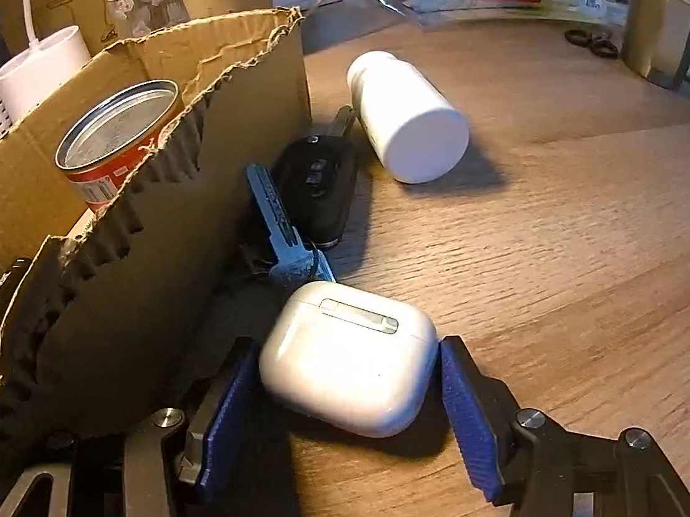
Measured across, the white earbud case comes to 48 millimeters.
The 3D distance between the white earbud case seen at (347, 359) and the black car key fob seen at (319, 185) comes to 80 millimeters.
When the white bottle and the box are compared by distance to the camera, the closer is the box.
